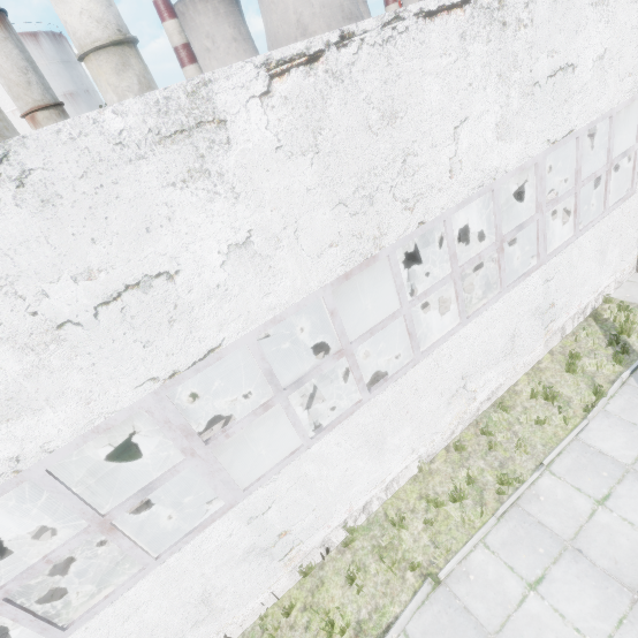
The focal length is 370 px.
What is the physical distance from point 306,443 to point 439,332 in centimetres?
364

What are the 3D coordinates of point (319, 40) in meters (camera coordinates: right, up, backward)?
(0.02, 3.23, -4.30)

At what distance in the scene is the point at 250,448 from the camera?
10.3 meters

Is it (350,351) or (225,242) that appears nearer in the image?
(225,242)

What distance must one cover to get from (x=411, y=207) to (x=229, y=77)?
3.10 metres

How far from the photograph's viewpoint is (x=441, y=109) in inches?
215

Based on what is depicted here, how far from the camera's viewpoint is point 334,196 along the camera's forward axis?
16.4ft

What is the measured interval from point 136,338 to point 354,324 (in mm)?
8865

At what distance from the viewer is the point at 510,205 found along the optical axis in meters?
17.4

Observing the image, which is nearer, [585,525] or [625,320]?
[585,525]

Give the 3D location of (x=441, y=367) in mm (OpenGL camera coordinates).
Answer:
(2517, -996, -7409)

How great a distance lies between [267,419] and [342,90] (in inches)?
350

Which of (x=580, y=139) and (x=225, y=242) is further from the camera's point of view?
(x=580, y=139)

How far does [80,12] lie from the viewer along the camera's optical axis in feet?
56.3

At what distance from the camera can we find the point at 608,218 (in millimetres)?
9036

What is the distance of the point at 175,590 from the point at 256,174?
20.3 ft

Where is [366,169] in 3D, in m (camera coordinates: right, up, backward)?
(0.68, 2.09, -5.14)

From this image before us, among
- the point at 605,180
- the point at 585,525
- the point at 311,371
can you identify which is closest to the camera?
the point at 311,371

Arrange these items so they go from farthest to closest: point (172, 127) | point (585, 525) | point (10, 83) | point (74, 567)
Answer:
point (10, 83)
point (74, 567)
point (585, 525)
point (172, 127)

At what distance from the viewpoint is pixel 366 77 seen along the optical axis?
4.72 m

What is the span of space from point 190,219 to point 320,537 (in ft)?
20.5

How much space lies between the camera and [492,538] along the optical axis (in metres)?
6.56

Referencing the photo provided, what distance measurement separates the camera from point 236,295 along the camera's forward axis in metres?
4.75
